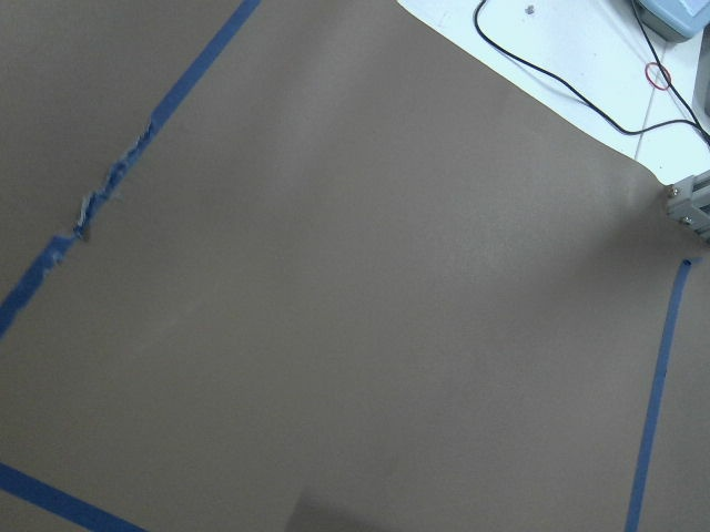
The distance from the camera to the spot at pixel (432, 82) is 39.9 cm.
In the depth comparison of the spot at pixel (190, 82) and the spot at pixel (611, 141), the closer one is the spot at pixel (190, 82).
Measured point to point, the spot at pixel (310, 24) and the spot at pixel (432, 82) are 10.1 cm apart.
